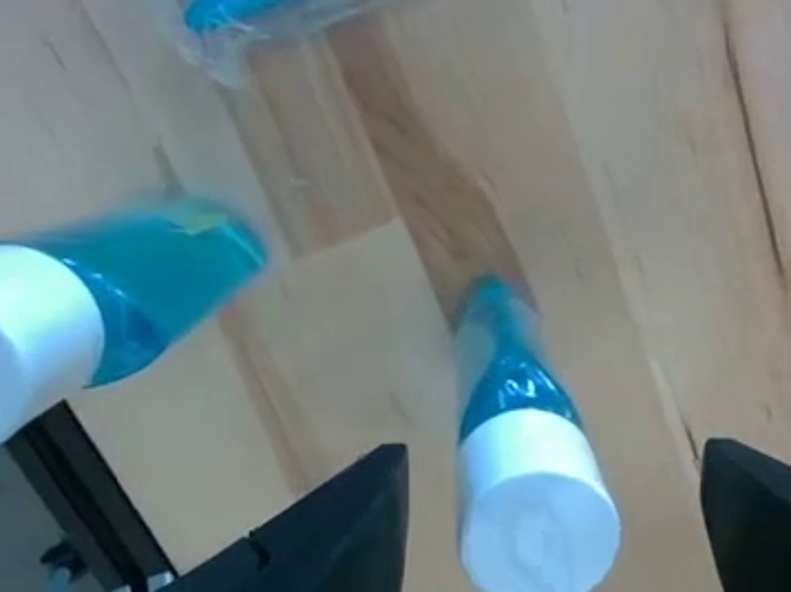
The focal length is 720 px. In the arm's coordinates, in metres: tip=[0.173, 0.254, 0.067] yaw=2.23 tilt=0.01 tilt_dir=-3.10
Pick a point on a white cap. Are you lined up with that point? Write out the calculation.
White cap: at (526, 489)
Spot straight below the gripper: (571, 477)
Offset right in the image ≈ -0.007 m
Offset up in the image ≈ 0.007 m
Image right, in the arm's axes = (cos(yaw), sin(yaw)) = (cos(2.23), sin(2.23)) = (-0.612, 0.790)
Image up, in the arm's axes = (-sin(yaw), cos(yaw)) = (-0.790, -0.612)
Move = offset right × image right + offset up × image up = -0.007 × (-0.612, 0.790) + 0.007 × (-0.790, -0.612) = (-0.001, -0.010) m
Goal = tip + move = (0.173, 0.254) + (-0.001, -0.010) = (0.172, 0.244) m
Length of the move = √((-0.001)² + (-0.010)²) = 0.010 m
Lined up (within 0.02 m)? 0.010 < 0.02, so yes
